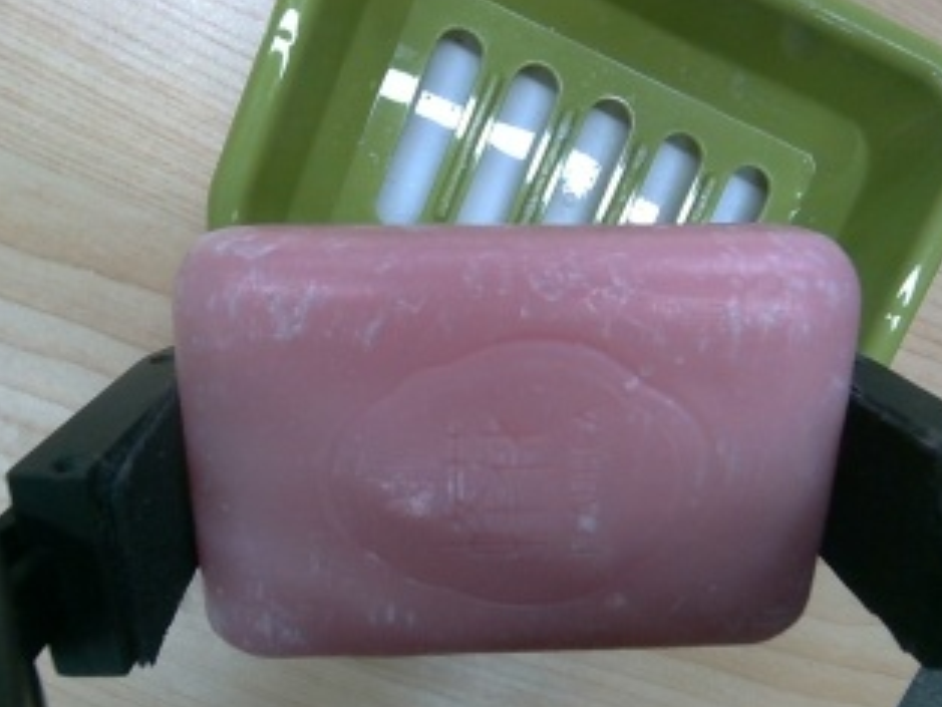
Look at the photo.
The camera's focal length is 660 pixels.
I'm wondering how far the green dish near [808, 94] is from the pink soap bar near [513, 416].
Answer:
Around 4.3 in.
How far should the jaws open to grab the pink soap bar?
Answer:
Around 1.9 in.
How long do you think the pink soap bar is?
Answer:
Around 2.9 in.
